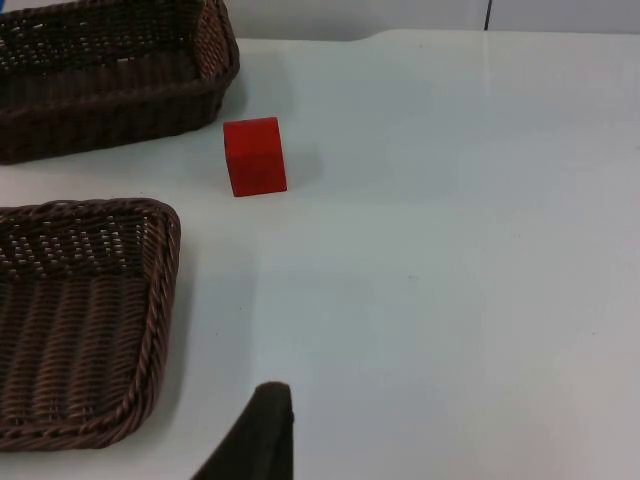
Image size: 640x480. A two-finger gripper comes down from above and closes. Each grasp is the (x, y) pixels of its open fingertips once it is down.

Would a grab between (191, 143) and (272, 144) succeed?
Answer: No

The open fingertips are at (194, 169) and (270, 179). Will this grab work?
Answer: No

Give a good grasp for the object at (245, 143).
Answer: [[217, 167], [294, 158]]

